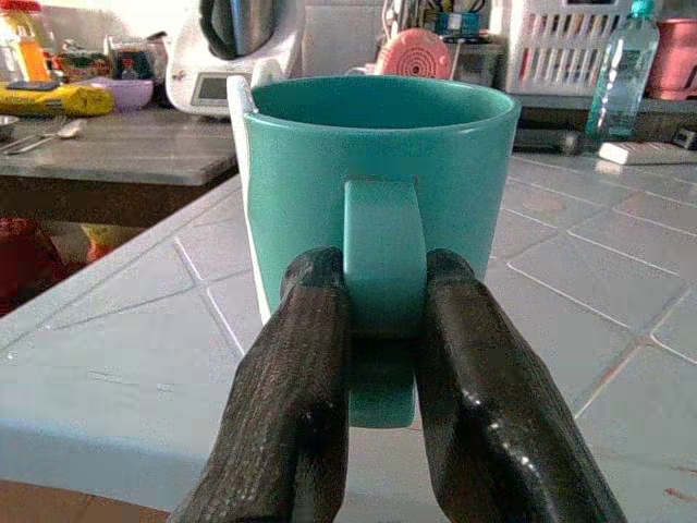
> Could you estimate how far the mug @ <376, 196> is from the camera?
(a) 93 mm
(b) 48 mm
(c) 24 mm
a
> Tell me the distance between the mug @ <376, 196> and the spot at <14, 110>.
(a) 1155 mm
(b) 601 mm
a
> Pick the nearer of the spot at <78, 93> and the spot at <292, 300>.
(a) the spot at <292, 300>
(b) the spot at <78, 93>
a
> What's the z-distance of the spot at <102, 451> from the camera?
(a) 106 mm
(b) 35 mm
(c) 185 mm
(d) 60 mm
c
